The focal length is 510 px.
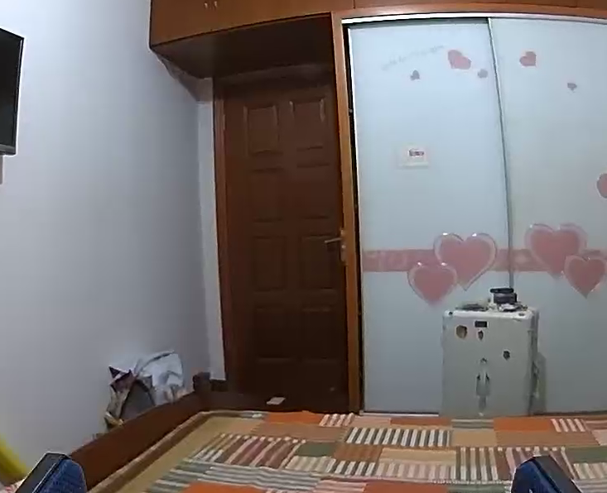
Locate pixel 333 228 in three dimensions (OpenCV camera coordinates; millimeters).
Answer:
(172, -105, 2982)

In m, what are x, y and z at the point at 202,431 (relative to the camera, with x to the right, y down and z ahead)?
(-0.300, 0.540, 1.421)

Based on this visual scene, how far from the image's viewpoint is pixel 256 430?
1421mm

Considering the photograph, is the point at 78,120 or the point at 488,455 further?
the point at 78,120

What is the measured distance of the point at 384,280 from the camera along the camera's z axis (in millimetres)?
2328

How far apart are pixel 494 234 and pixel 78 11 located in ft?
6.94

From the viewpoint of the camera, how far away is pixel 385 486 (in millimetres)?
1008

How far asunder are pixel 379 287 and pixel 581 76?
56.14 inches

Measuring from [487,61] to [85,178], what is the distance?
1.88 m

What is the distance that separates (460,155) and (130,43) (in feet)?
5.67

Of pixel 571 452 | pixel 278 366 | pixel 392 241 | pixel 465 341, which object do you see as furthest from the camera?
pixel 278 366

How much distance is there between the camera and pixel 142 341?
2401mm

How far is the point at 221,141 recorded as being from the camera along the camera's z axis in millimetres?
3190

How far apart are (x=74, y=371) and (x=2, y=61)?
122.8 centimetres

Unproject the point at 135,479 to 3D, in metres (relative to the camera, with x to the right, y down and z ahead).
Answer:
(-0.400, 0.540, 1.072)

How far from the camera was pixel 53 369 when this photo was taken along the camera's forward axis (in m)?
1.74

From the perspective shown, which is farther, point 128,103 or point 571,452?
point 128,103

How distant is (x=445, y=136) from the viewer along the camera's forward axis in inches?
89.21

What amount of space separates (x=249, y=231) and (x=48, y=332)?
5.152ft

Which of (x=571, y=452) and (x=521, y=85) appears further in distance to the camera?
(x=521, y=85)

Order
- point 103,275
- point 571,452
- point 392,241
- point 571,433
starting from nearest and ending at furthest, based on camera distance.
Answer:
point 571,452, point 571,433, point 103,275, point 392,241

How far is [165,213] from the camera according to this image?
274.5cm

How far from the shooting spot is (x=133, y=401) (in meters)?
2.03
